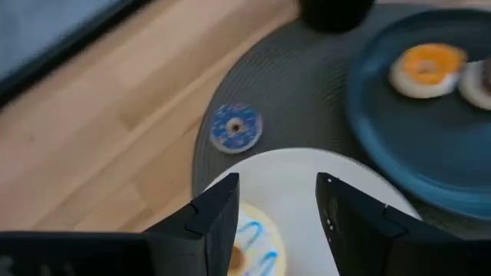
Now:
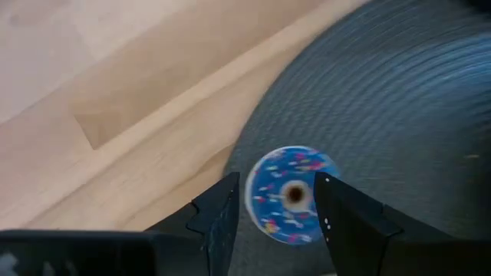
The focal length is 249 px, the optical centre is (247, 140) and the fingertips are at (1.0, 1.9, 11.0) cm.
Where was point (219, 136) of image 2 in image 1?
[196, 112]
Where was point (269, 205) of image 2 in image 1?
[220, 130]
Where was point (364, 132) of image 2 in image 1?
[273, 94]
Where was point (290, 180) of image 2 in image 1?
[232, 117]
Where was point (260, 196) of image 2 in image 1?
[215, 126]
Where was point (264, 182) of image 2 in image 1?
[216, 119]
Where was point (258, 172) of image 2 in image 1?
[213, 116]
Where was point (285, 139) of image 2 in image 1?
[229, 102]
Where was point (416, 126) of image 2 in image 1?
[299, 89]
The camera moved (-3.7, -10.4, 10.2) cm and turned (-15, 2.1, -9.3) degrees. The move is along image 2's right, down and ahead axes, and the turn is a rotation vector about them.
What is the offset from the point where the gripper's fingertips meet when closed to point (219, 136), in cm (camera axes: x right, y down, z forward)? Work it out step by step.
Same point in image 1: (196, 112)
Lens distortion: small
With the camera's turn undone = (196, 112) rotated by (15, -2.1, 9.3) degrees = (194, 32)
Parallax in y = 32 - 136 = -104 px
Pixels from centre = 32 - 140 = -108 px
Depth = (focal length × move down - pixels from centre × move ahead) / parallax = (249 × (-10.4) - (-108) × 10.2) / (-104) = (-2589.6 - (-1101.6)) / (-104) = -1488 / (-104) = 14.3 cm
Right of the camera = (x - centre x) × depth / focal length = (219 - 247) × 14.3 / 249 = -1.6 cm
Down from the camera = (y - centre y) × depth / focal length = (136 - 140) × 14.3 / 249 = -0.2 cm
From the fingertips = (right, down, depth) - fingertips = (-1.6, -0.2, 14.3) - (1.0, 1.9, 11.0) = (-2.6, -2.1, 3.3) cm
Between the fingers? no
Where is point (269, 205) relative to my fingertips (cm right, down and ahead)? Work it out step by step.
Same point in image 1: (220, 130)
Lens distortion: small
With the camera's turn undone = (220, 130) rotated by (15, -2.1, 9.3) degrees = (217, 57)
Parallax in y = 57 - 205 = -148 px
Pixels from centre = 57 - 140 = -83 px
Depth = (focal length × move down - pixels from centre × move ahead) / parallax = (249 × (-10.4) - (-83) × 10.2) / (-148) = (-2589.6 - (-846.6)) / (-148) = -1743 / (-148) = 11.8 cm
Right of the camera = (x - centre x) × depth / focal length = (269 - 247) × 11.8 / 249 = 1.0 cm
Down from the camera = (y - centre y) × depth / focal length = (205 - 140) × 11.8 / 249 = 3.1 cm
From the fingertips = (right, down, depth) - fingertips = (1.0, 3.1, 11.8) - (1.0, 1.9, 11.0) = (0.0, 1.2, 0.8) cm
Between the fingers? maybe
